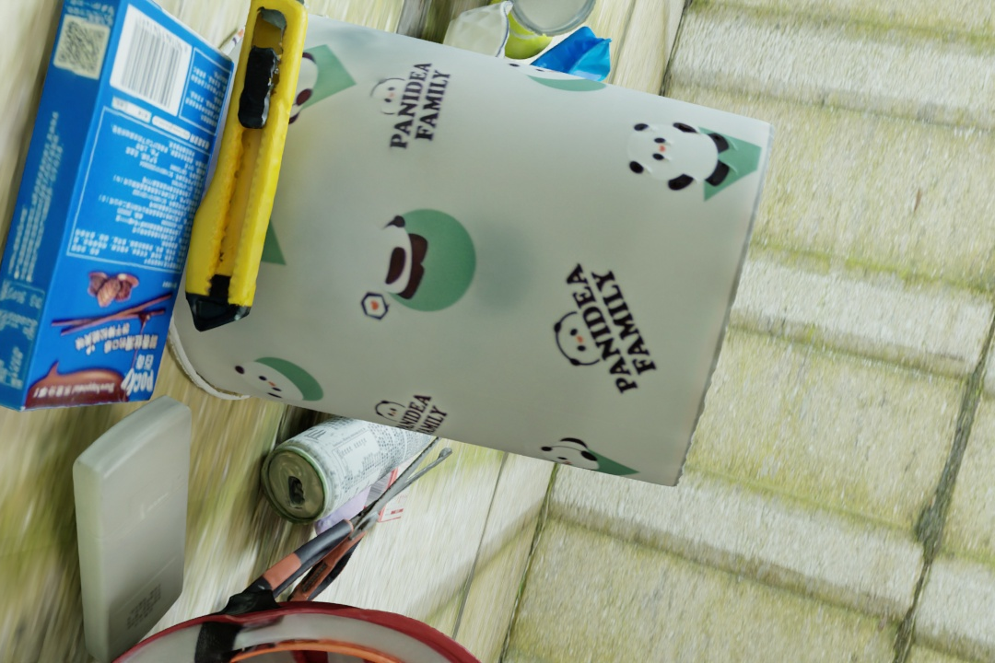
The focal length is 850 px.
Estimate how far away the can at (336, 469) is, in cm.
61.7
